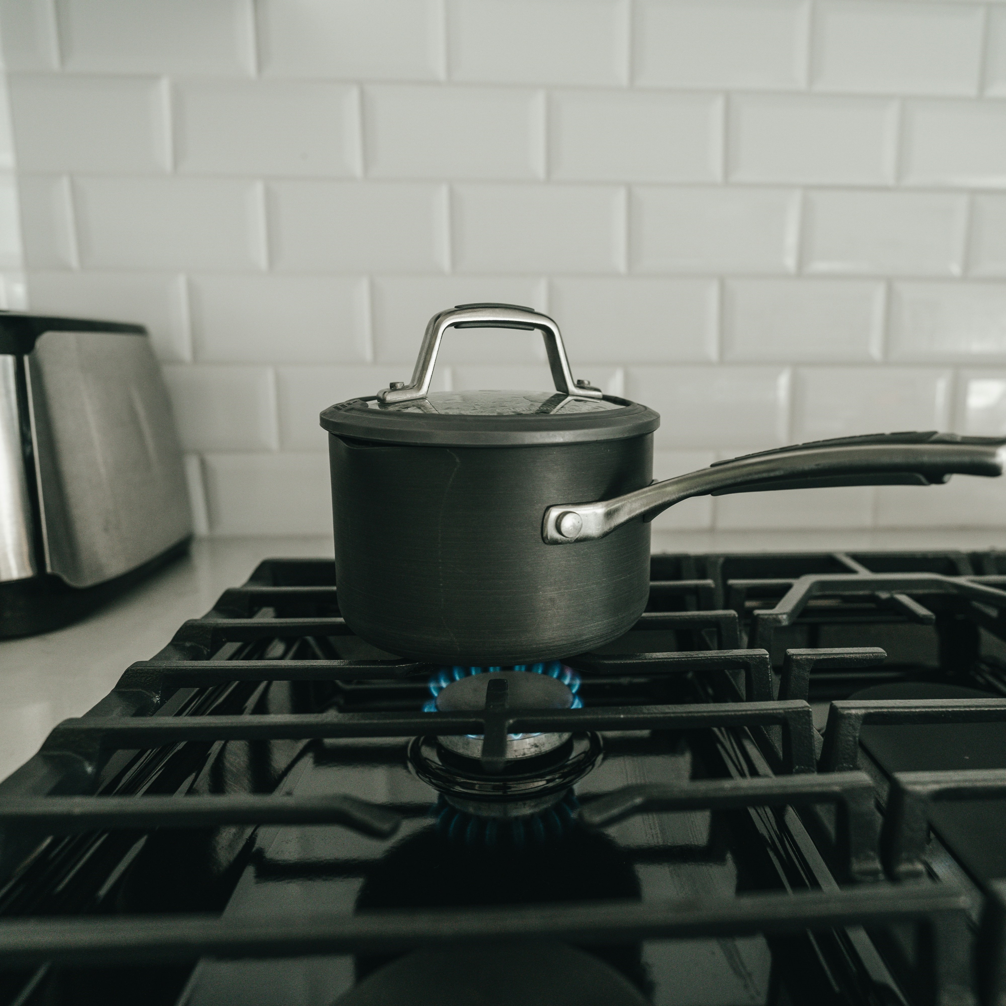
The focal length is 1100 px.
**If I'm looking through this camera, how far away is the black saucepan body (centimeters)? Reply in plain English.**
I'd estimate 53.4 centimeters.

**I'd like the distance from the camera to the saucepan lid. Use centimeters. Reply in plain English.**
About 56.7 centimeters from the camera.

**How far does the stainless steel pot handle at pixel 488,322 lie from the point of view of this shot (centimeters)? Reply in plain English.**
Looks like 59.2 centimeters.

**Can you tell me which is farther away, the point at 33,460 or the black lid rim? Reply in plain English.**
Farther: the point at 33,460

**Please determine how far apart the black cast iron grate bar at pixel 416,726 and the stainless steel pot handle at pixel 488,322 are. Use centimeters. Reply in plain English.**
Estimated: 21.7 centimeters.

